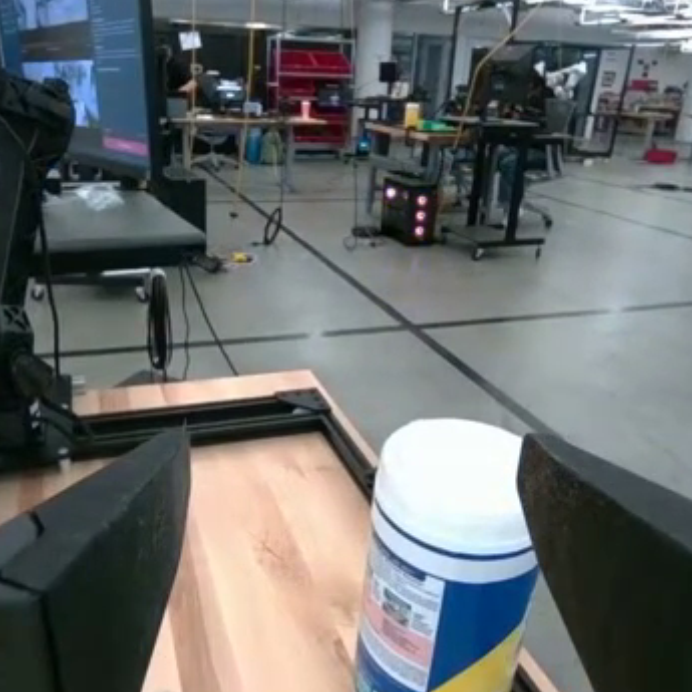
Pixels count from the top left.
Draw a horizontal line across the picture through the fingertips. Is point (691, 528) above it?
no
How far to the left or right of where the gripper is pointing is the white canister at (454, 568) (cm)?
right by 7.9
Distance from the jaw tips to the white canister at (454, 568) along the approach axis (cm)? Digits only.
20.3
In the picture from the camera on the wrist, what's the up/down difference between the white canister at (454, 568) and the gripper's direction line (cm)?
down by 19.0
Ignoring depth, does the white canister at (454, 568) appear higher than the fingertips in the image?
no
